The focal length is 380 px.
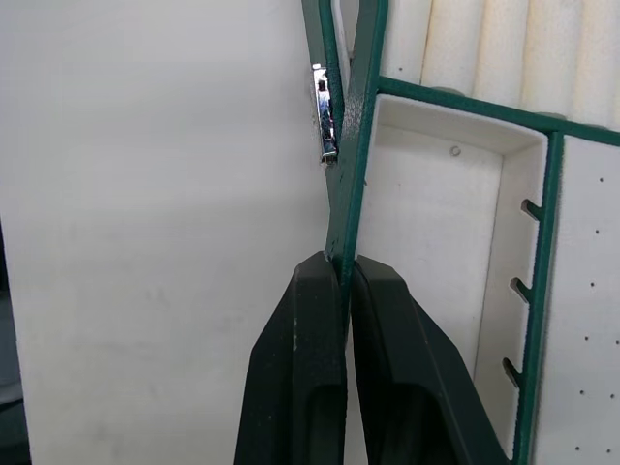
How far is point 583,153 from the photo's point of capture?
104 mm

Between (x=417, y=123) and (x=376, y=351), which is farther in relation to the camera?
(x=417, y=123)

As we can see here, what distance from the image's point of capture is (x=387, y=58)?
97 mm

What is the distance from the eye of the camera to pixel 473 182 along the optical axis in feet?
0.379

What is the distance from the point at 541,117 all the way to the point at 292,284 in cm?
8.4

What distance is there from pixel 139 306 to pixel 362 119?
141 millimetres

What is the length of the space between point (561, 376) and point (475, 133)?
7.0 centimetres

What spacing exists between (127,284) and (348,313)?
13.2 centimetres

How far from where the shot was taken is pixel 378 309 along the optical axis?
0.229 feet

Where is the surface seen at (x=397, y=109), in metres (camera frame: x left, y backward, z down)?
(-0.023, -0.100, -0.032)

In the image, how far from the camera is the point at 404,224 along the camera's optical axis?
0.367ft

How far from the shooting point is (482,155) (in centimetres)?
11.6

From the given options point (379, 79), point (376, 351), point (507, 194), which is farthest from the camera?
point (507, 194)

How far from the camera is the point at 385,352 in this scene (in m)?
0.063

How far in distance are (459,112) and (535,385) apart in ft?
0.243

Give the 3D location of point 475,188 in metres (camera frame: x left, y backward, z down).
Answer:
(-0.051, -0.116, -0.013)

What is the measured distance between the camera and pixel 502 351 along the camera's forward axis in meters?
0.106

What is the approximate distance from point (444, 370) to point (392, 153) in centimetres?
6.6

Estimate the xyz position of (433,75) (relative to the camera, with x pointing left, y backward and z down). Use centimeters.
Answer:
(-3.3, -10.0, -4.1)

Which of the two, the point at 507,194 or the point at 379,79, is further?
the point at 507,194

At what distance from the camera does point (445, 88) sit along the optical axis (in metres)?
0.100

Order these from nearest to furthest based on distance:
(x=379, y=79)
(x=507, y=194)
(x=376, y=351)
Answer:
(x=376, y=351), (x=379, y=79), (x=507, y=194)
